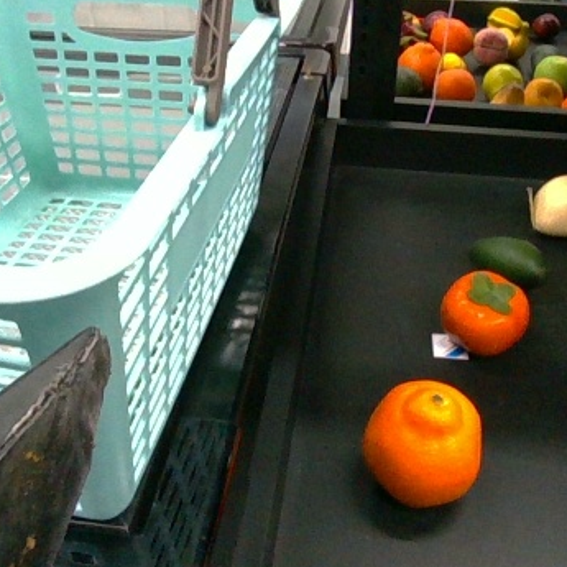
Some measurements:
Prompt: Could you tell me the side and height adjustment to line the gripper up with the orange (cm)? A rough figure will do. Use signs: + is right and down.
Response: +8, +32

